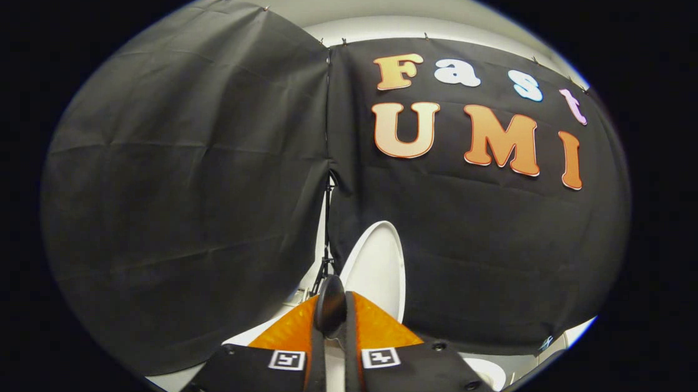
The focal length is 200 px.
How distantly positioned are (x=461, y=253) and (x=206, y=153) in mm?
1116

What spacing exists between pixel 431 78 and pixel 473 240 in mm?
949

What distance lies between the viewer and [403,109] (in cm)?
93.8

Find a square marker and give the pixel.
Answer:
[287,359]

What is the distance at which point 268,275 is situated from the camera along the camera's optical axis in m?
0.781

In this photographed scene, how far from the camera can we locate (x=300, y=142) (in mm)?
943

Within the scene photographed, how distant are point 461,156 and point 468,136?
11.8cm

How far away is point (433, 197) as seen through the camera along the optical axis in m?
0.884

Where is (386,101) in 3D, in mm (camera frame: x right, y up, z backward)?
(208, 584, -982)

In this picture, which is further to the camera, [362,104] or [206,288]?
[362,104]

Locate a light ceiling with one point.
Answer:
(367, 7)

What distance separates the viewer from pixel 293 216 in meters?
0.921

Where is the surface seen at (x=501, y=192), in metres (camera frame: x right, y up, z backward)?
(0.663, 0.039, -0.714)

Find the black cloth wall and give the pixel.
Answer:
(192, 187)

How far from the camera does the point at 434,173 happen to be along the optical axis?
878mm

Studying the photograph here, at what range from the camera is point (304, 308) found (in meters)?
0.108

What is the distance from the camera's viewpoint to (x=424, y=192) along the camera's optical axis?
2.976 feet

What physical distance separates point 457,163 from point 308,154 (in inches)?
28.13

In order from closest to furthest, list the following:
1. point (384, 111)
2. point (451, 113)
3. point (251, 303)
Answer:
point (251, 303) → point (451, 113) → point (384, 111)

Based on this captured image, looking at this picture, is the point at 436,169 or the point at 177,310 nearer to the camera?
the point at 177,310

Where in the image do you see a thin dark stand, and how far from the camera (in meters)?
(326, 256), 1.195 meters
